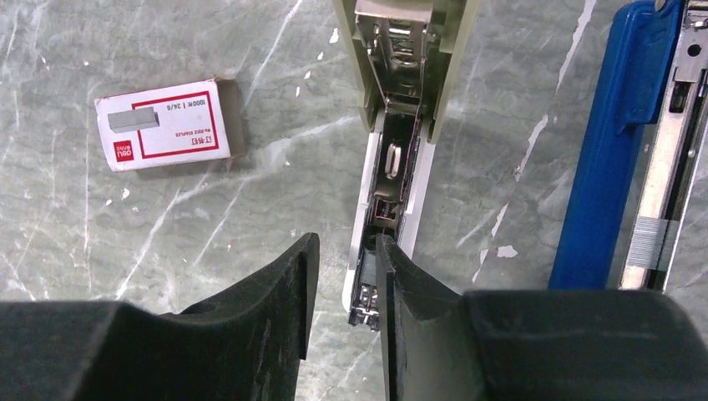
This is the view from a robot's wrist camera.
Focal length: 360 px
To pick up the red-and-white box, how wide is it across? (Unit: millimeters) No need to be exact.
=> 35 mm
